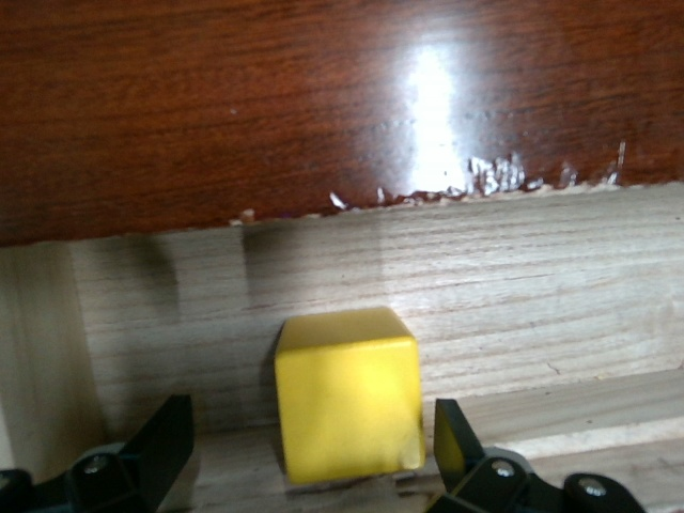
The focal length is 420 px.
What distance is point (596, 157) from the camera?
100 mm

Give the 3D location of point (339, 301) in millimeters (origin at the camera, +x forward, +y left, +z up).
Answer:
(186, 2, -20)

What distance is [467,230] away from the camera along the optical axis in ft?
0.615

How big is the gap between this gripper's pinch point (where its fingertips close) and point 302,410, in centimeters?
2.3

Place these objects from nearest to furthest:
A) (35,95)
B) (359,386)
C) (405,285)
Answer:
(35,95)
(359,386)
(405,285)

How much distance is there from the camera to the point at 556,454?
16.0cm

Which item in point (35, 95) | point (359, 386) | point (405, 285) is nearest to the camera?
point (35, 95)

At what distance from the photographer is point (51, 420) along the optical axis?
15.5 cm

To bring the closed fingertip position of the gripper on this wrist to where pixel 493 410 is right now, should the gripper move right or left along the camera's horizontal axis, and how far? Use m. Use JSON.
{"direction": "right", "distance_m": 0.077}

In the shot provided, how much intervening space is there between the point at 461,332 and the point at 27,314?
176 millimetres

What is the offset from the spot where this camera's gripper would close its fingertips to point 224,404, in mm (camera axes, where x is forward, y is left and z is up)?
(23, 43, -7)

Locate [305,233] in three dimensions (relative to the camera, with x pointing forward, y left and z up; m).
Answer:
(0.182, 0.017, 0.011)

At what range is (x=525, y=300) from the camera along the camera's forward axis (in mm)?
193

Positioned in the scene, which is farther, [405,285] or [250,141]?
[405,285]

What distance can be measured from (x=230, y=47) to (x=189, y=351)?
0.134m

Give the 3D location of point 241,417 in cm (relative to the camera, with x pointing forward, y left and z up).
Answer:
(18.8, 4.7, -7.3)

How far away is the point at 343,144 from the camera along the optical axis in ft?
0.314

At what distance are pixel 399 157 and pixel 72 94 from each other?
0.246 ft

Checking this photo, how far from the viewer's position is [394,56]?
9.5cm

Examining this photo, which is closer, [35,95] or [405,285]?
[35,95]

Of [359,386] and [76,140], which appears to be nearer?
[76,140]

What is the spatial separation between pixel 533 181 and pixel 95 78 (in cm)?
10.4

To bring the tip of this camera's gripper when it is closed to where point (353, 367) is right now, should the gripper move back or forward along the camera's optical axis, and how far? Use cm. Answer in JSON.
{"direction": "back", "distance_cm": 2.2}

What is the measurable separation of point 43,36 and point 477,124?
0.326 feet

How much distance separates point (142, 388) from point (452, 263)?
150mm

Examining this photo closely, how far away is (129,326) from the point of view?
7.12 inches

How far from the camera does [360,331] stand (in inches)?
6.07
